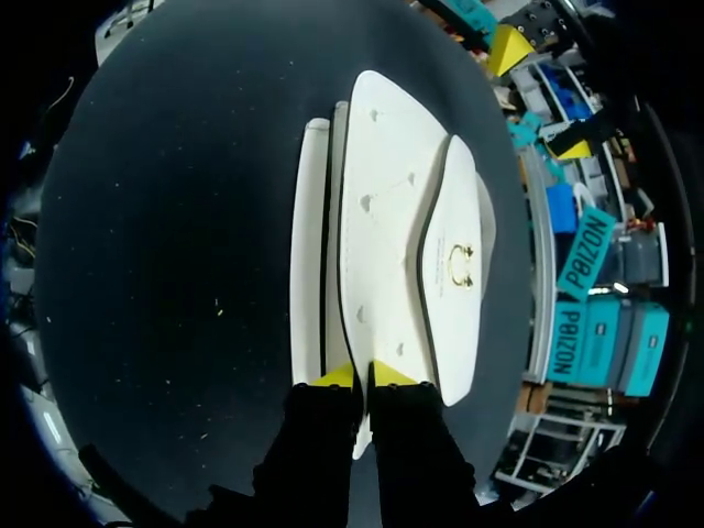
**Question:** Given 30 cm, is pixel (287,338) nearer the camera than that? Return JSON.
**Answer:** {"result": true}

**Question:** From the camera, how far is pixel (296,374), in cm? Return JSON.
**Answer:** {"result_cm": 13.0}

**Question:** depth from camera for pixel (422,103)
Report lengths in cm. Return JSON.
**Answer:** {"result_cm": 21.2}

